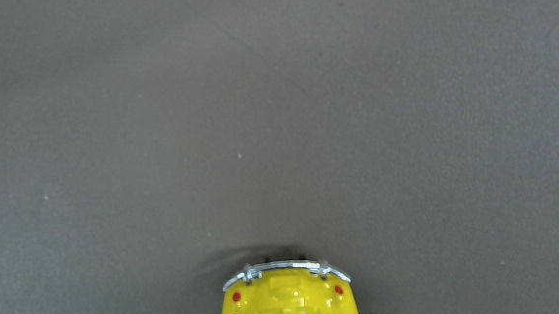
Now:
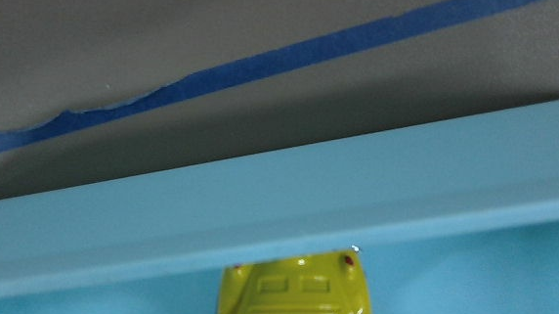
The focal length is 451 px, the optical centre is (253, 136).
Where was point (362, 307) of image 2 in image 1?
moved
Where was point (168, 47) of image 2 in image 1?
out of view
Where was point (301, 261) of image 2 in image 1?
moved
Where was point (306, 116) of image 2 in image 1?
out of view
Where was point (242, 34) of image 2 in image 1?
out of view
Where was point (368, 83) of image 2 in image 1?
out of view
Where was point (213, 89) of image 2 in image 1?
out of view
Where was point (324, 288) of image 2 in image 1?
moved
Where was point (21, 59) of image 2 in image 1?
out of view
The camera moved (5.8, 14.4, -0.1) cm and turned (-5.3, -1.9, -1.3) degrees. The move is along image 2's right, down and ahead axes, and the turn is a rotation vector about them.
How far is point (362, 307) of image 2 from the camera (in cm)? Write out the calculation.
Same point in image 1: it moved, so can't triangulate
Depth ≈ 12.7 cm
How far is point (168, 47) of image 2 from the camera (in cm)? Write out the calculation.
Same point in image 1: out of view, so can't triangulate
Depth ≈ 18.8 cm
